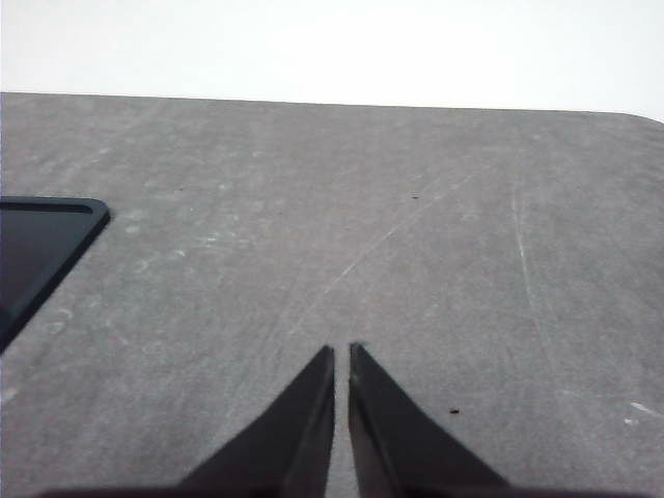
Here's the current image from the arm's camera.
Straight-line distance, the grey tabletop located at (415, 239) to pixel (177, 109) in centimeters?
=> 43.1
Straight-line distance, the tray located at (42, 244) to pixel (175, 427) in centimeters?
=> 21.3
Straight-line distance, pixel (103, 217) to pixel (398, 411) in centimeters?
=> 37.5
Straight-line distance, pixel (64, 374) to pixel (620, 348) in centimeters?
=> 33.2
